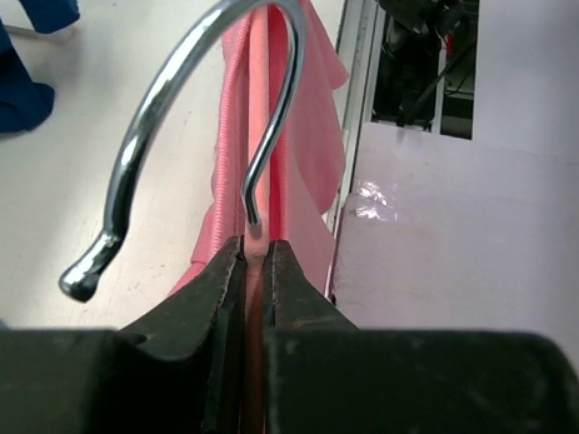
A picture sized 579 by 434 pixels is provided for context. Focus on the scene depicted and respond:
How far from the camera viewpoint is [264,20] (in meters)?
0.158

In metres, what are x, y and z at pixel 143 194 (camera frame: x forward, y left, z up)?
(0.544, 0.163, 0.025)

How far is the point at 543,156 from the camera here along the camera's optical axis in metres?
0.550

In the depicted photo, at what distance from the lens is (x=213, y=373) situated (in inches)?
2.91

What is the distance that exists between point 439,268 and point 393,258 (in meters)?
0.048

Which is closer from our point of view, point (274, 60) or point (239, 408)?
point (239, 408)

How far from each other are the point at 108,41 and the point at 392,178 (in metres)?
0.396

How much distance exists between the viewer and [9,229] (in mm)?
534

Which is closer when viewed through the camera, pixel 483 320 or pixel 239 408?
pixel 239 408

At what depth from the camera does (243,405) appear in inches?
4.56

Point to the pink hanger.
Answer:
[259,115]

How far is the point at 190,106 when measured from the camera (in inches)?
22.75

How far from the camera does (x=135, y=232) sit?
530 mm

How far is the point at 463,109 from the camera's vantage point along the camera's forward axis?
1.874 feet

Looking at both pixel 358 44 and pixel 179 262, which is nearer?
pixel 179 262

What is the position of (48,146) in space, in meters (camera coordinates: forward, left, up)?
(0.566, 0.284, 0.082)

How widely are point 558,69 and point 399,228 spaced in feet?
0.941

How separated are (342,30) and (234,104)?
0.506 meters
